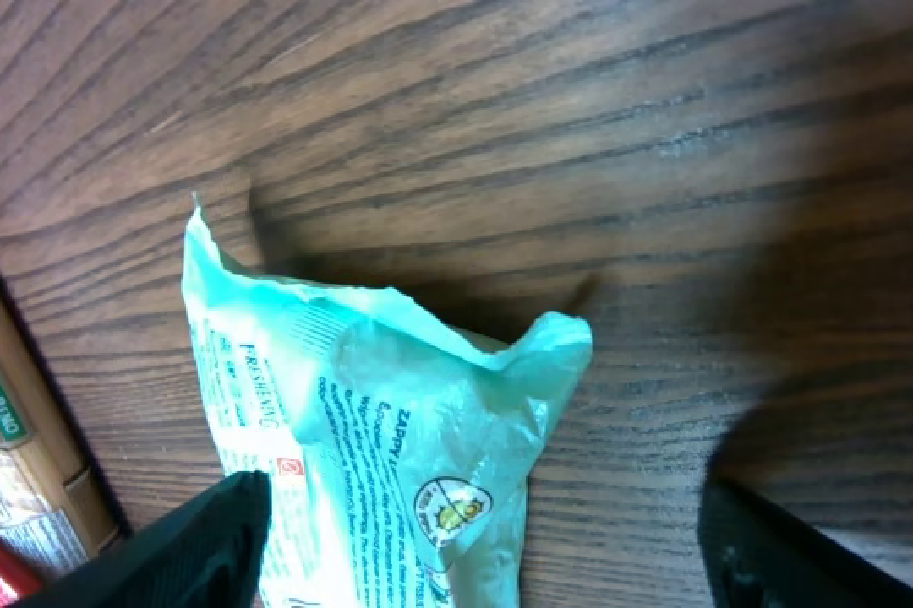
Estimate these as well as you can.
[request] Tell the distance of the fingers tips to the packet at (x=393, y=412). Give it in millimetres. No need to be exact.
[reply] approximately 27 mm
